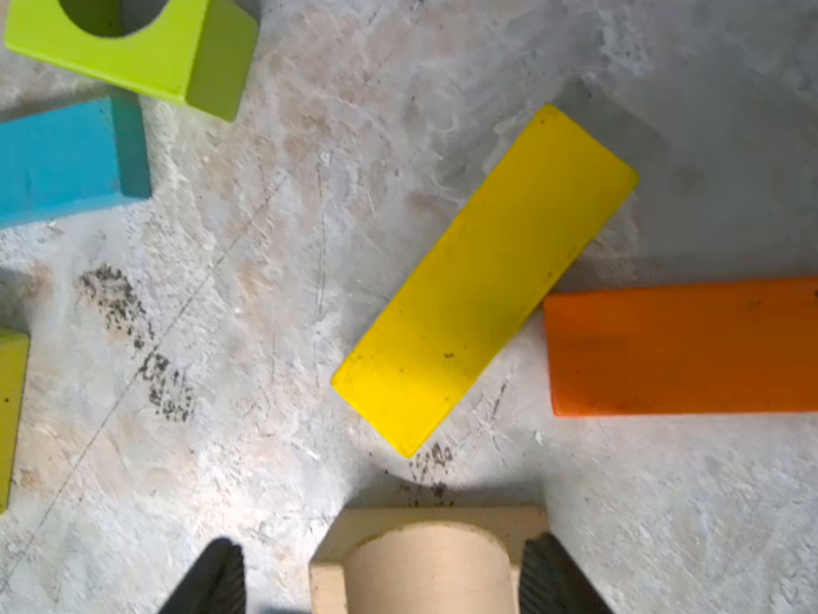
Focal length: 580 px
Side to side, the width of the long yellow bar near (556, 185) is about 1.1 inches.
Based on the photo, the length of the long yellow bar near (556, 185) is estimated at 3.5 inches.
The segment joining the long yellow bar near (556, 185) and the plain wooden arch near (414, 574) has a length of 4.1 inches.
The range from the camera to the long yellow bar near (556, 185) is 5.7 inches.
